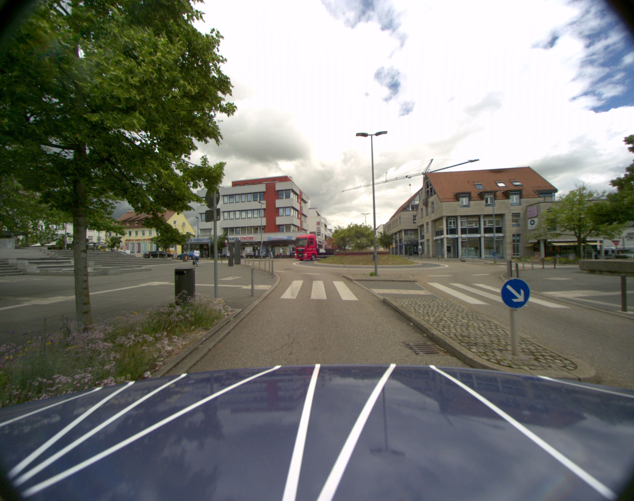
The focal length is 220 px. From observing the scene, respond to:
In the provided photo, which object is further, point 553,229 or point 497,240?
point 497,240

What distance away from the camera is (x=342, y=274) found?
634 inches

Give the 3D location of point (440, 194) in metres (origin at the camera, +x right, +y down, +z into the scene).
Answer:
(21.08, -10.04, 38.41)

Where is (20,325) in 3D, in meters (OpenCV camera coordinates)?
(-6.50, 1.58, 4.86)

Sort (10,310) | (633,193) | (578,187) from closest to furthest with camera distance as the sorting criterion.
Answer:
(10,310) → (633,193) → (578,187)

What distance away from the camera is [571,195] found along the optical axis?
27780 millimetres

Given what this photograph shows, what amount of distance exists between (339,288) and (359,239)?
1817cm

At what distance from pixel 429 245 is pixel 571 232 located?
61.0 ft

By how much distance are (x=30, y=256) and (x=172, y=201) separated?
2134 cm

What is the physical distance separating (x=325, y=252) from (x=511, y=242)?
29515mm

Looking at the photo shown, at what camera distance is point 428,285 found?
36.3 feet

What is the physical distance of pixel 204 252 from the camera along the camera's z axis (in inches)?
1982

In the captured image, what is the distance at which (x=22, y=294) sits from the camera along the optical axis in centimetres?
788

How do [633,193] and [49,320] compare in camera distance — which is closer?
[49,320]

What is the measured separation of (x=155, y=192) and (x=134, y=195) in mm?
1960

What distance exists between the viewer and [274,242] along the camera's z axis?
43.9m

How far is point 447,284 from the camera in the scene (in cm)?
1149

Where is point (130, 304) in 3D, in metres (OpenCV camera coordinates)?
(-5.62, 1.54, 6.68)

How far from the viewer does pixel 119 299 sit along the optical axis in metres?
7.38

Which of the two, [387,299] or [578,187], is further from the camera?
[578,187]

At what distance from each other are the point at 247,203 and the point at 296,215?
10.7m

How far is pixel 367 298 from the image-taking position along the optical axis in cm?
812

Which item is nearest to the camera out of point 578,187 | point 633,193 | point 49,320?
point 49,320
